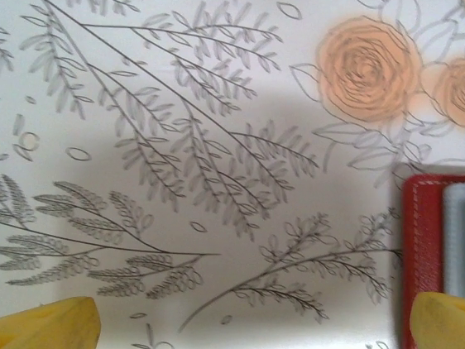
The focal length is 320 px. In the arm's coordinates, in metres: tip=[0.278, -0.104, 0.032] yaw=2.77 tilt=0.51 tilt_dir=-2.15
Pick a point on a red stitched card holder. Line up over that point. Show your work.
Red stitched card holder: pixel (423, 190)
Spot straight below the gripper: (247, 292)
Gap right in the image ≈ 0.063 m
Gap up in the image ≈ 0.035 m
Image right, in the arm's axes = (cos(yaw), sin(yaw)) = (cos(2.77), sin(2.77)) = (-0.932, 0.363)
Image up, in the arm's axes = (-sin(yaw), cos(yaw)) = (-0.363, -0.932)
Move = gap right × image right + gap up × image up = 0.063 × (-0.932, 0.363) + 0.035 × (-0.363, -0.932) = (-0.071, -0.010) m
New position = tip + move = (0.278, -0.104) + (-0.071, -0.010) = (0.207, -0.114) m
Length of the move = √((-0.071)² + (-0.010)²) = 0.072 m
Lined up to begin with (within 0.02 m)? 0.072 ≥ 0.02, so no
